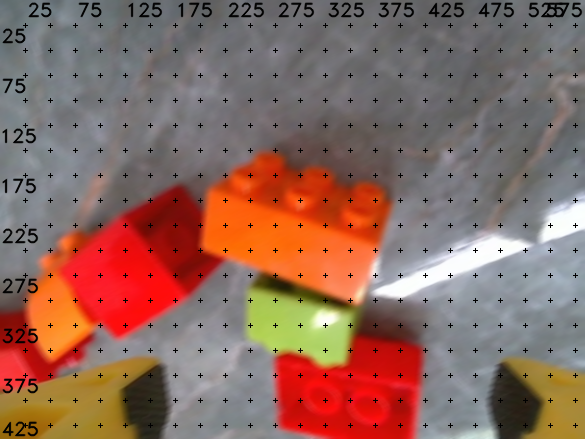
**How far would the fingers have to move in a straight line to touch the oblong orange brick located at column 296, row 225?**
0.038m

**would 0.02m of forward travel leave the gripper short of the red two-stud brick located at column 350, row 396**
Yes

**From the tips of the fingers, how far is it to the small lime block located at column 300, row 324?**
0.031m

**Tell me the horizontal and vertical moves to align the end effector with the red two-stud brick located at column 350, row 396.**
0.007m right / 0.044m down

